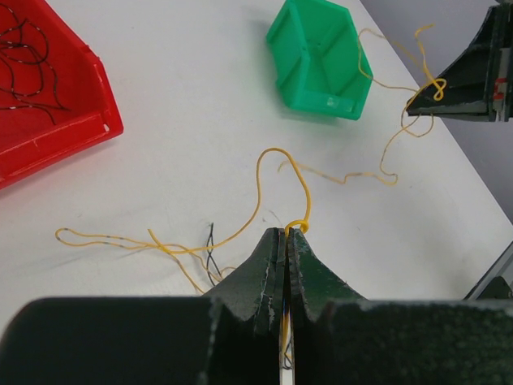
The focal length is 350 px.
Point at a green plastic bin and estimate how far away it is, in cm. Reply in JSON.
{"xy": [323, 49], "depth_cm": 58.7}
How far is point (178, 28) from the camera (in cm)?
47.0
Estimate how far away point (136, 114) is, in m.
0.38
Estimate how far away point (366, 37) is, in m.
0.71
